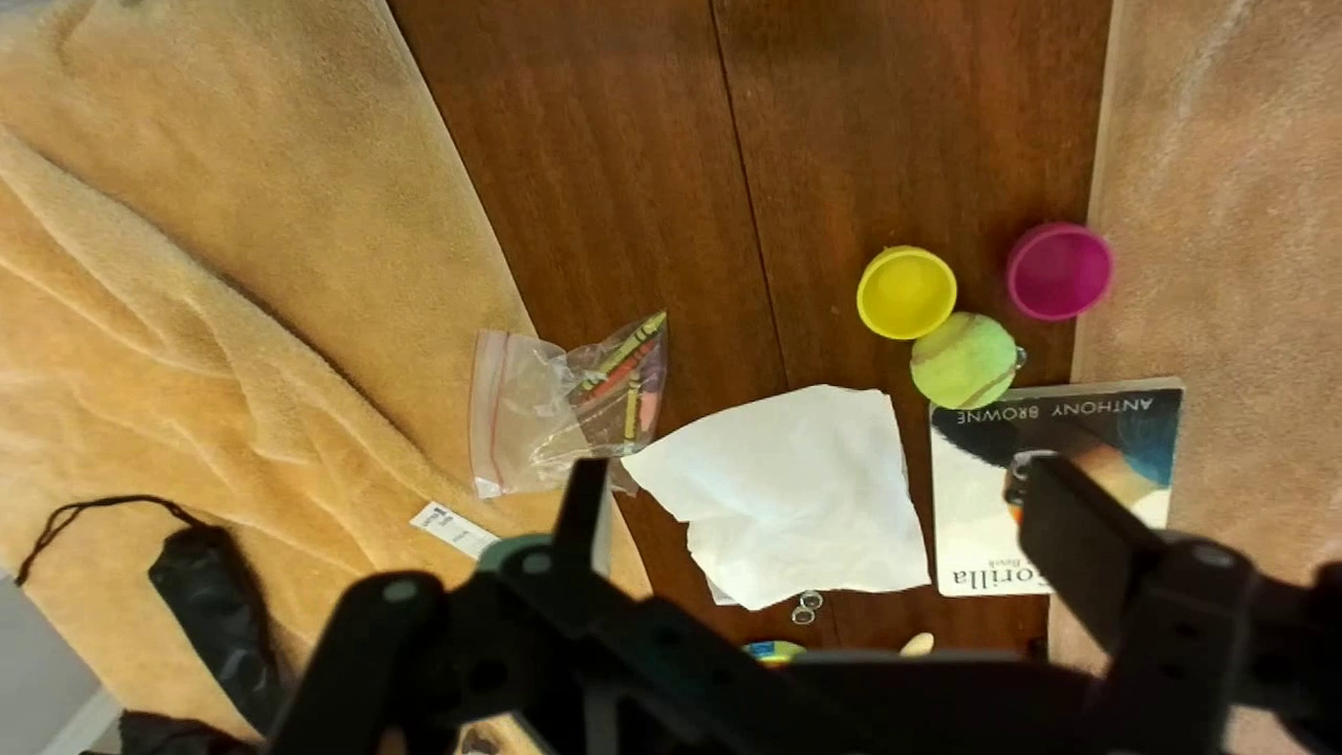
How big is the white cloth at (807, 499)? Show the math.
True size ≈ 16.8 cm
Opposite edges: (690, 526), (905, 477)
Size in pixels = √((905 - 690)² + (526 - 477)²) = 221 px
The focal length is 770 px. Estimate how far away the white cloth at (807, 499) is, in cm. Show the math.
Depth = focal length · true size / size in pixels = 770 · 16.8 / 221 = 58.5 cm
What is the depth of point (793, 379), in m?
0.54
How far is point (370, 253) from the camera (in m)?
0.53
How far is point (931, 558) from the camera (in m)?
0.60
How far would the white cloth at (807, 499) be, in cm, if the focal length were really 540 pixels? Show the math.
Depth = focal length · true size / size in pixels = 540 · 16.8 / 221 = 41.0 cm
